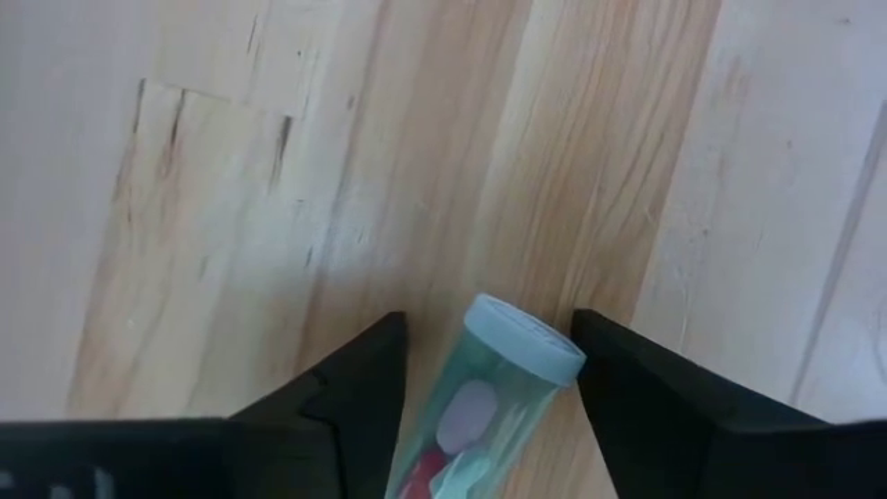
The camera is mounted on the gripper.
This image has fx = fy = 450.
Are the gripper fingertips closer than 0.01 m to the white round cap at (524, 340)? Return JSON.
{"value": false}
